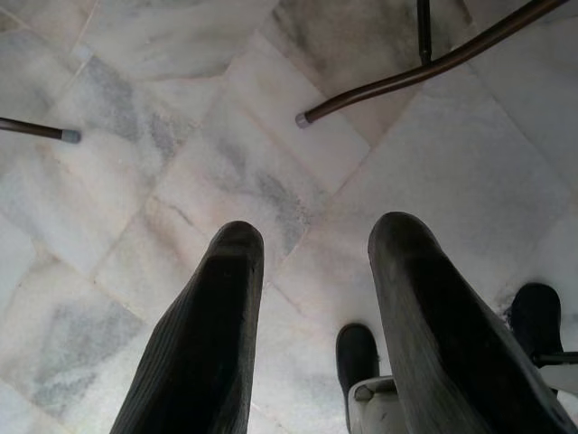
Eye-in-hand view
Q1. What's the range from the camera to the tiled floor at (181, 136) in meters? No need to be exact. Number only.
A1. 0.71

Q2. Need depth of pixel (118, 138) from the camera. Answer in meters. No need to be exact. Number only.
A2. 0.72

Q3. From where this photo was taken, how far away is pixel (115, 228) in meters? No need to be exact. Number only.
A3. 0.71

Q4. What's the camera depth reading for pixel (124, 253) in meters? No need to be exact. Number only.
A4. 0.70

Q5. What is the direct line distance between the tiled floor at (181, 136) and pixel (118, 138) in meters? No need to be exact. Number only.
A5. 0.13

